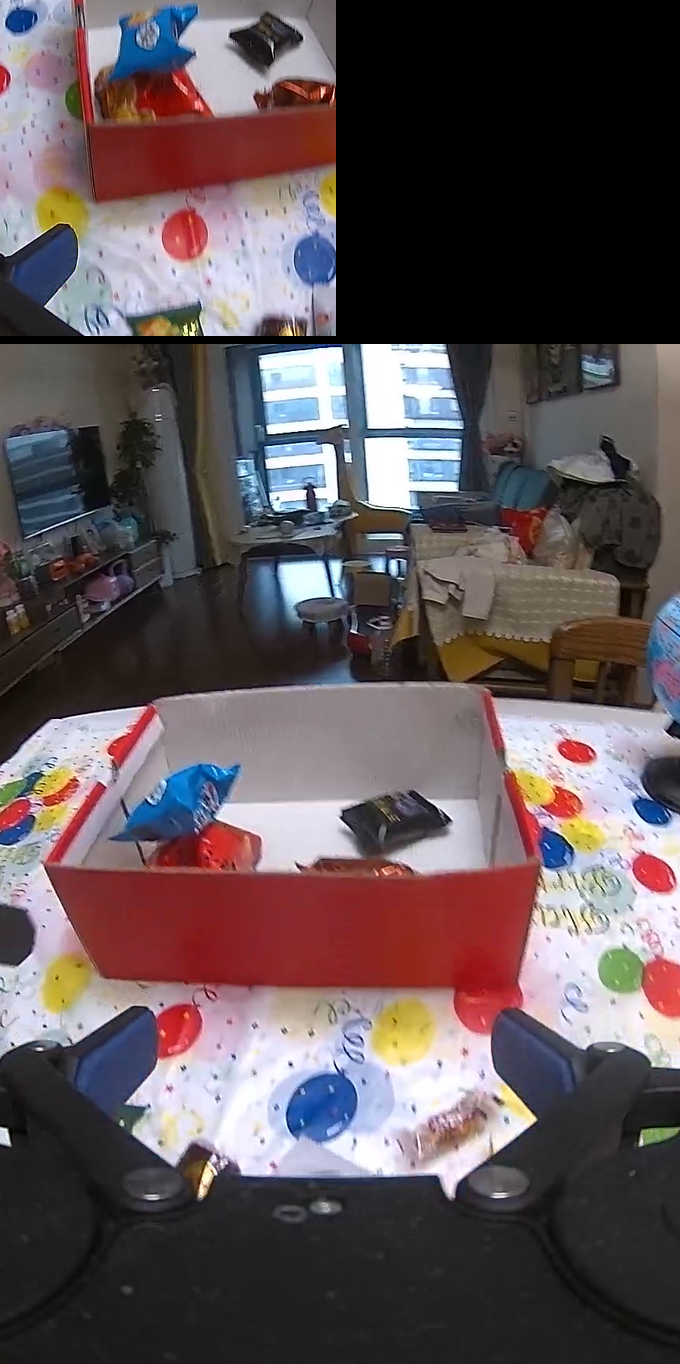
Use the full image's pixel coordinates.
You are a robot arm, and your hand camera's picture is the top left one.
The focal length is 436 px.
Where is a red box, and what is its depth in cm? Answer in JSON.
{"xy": [247, 144], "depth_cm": 31.4}
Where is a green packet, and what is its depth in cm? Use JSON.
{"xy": [169, 327], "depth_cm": 28.3}
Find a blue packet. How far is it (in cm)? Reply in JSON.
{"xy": [154, 40], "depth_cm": 30.9}
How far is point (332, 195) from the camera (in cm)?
38.5
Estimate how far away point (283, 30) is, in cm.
47.2
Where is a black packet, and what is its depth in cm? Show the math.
Location: (266, 40)
Edges: (253, 23), (280, 57)
Apparent size = √((280 − 253)² + (57 − 23)²) = 43 px
Physical size ≈ 4.7 cm
Distance from the camera = focal length × physical size ÷ apparent size = 436 × 4.7 ÷ 43 = 47.7 cm
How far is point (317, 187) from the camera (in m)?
0.39
